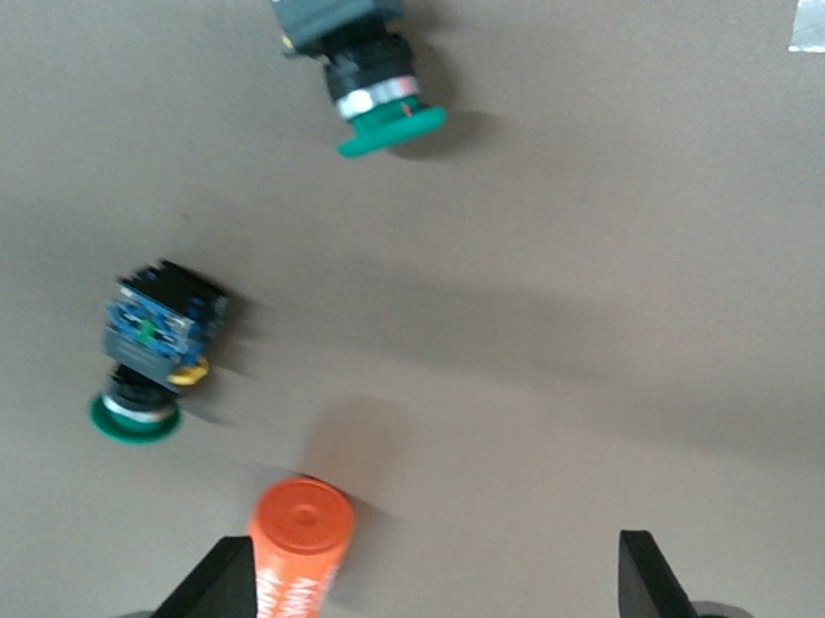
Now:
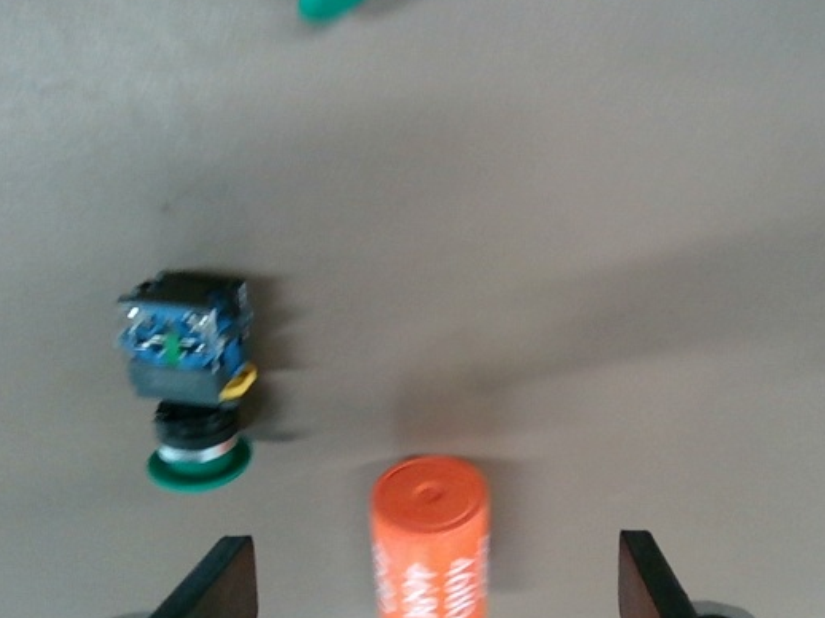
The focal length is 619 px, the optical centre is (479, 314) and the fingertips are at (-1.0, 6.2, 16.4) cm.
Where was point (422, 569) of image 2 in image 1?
[273, 575]
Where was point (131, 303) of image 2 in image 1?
[126, 286]
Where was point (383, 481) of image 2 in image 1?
[273, 490]
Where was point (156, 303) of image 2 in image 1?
[147, 296]
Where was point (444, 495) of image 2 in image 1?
[315, 522]
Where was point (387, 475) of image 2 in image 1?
[280, 486]
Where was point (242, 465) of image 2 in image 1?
[168, 433]
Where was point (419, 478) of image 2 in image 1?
[303, 499]
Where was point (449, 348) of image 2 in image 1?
[367, 409]
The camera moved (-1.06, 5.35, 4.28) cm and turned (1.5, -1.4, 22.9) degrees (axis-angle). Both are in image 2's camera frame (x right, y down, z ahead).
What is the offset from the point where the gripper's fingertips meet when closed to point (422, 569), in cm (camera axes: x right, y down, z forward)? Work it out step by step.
Same point in image 1: (273, 575)
Lens distortion: small
Corrected for the turn = (273, 575) rotated by (-1.5, 1.4, -22.9) degrees = (408, 650)
Shift in y = 650 − 569 = 81 px
Pixels from centre = 650 − 314 = 336 px
Depth = (focal length × move down − pixels from centre × move ahead) / shift = (619 × 5.35 − 336 × 4.28) / 81 = (3311.65 − 1438.08) / 81 = 1873.57 / 81 = 23.1 cm
Right of the camera = (x − centre x) × depth / focal length = (422 − 479) × 23.1 / 619 = -2.1 cm
Down from the camera = (y − centre y) × depth / focal length = (569 − 314) × 23.1 / 619 = 9.5 cm
Offset = (right, down, depth) − fingertips = (-2.1, 9.5, 23.1) − (-1.0, 6.2, 16.4) = (-1.1, 3.3, 6.7) cm
Between the fingers? no
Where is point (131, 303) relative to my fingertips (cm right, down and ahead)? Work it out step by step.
Same point in image 1: (126, 286)
Lens distortion: small
Corrected for the turn = (126, 286) rotated by (-1.5, 1.4, -22.9) degrees = (165, 437)
Shift in y = 437 − 303 = 134 px
Pixels from centre = 437 − 314 = 123 px
Depth = (focal length × move down − pixels from centre × move ahead) / shift = (619 × 5.35 − 123 × 4.28) / 134 = (3311.65 − 526.44) / 134 = 2785.21 / 134 = 20.8 cm
Right of the camera ≈ -11.9 cm
Down from the camera ≈ -0.4 cm
Offset = (right, down, depth) − fingertips = (-11.9, -0.4, 20.8) − (-1.0, 6.2, 16.4) = (-10.9, -6.6, 4.4) cm
Between the fingers? no
